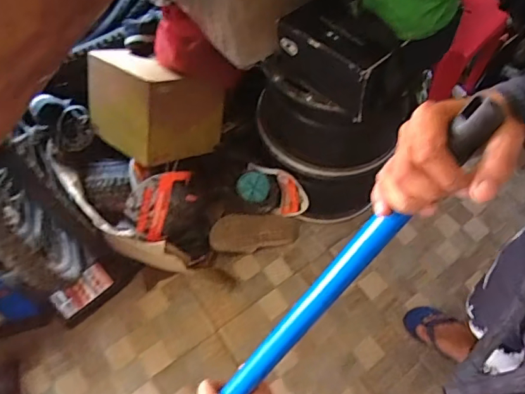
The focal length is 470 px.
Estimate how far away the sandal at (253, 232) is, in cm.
143.5
